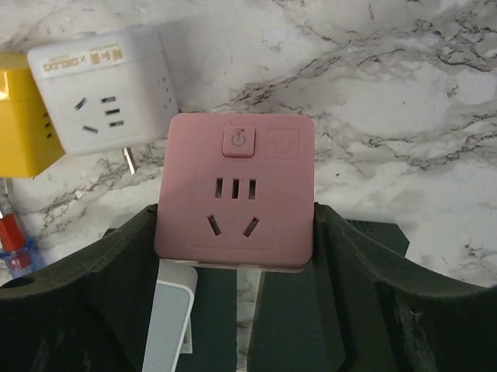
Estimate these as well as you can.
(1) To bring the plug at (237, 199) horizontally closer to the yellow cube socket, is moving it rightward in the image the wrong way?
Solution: yes
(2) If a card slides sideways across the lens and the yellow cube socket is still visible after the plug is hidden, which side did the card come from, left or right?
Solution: right
